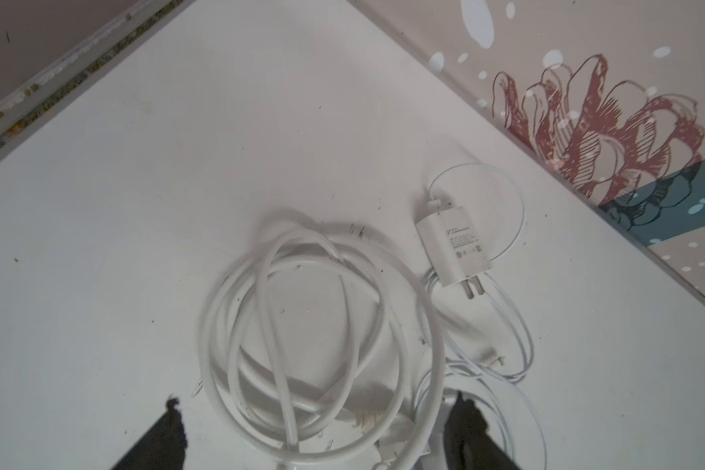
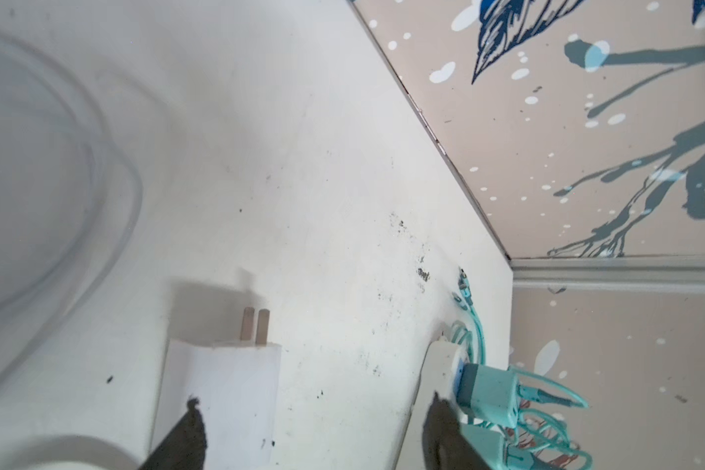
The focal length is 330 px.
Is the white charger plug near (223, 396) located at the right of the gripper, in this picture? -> no
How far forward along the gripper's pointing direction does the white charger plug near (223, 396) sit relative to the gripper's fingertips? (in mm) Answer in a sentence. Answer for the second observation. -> Measured along the approach axis, the fingertips are short of the white charger plug near (223, 396) by 37 millimetres.
